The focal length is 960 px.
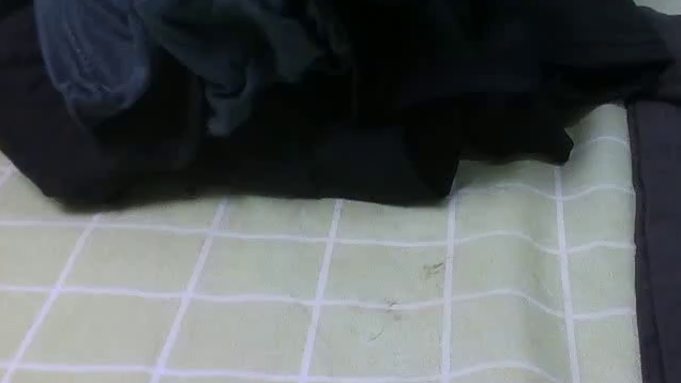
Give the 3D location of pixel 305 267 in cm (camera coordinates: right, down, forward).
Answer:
(-1.3, 3.0, 37.7)

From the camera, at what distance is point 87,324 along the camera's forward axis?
0.355 meters

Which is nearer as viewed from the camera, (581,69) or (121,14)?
(121,14)

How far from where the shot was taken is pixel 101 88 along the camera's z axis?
0.374m

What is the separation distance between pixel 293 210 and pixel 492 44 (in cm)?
10.9

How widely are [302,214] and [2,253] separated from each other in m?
0.117

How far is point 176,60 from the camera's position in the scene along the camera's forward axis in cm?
37.3

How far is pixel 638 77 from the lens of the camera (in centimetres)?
47.0

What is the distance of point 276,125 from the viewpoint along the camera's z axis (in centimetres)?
39.8

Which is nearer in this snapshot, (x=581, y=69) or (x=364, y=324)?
(x=364, y=324)

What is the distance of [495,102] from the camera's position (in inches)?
15.29

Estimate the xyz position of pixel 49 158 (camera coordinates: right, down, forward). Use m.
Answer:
(-0.112, -0.012, 0.393)

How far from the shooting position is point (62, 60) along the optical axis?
37.3 cm

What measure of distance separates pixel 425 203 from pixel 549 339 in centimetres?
9.7

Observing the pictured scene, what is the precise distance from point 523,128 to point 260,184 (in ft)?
0.387

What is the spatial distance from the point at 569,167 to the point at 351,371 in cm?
15.9

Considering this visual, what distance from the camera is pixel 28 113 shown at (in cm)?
38.8

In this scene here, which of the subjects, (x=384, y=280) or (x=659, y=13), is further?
(x=659, y=13)

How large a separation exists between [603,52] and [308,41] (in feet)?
0.571

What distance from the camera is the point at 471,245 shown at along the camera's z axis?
38.3 centimetres

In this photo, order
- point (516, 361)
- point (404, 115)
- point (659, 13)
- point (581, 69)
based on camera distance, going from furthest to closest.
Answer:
point (659, 13)
point (581, 69)
point (404, 115)
point (516, 361)

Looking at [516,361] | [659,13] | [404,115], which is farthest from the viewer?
[659,13]

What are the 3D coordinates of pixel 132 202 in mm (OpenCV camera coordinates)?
(-87, 5, 419)
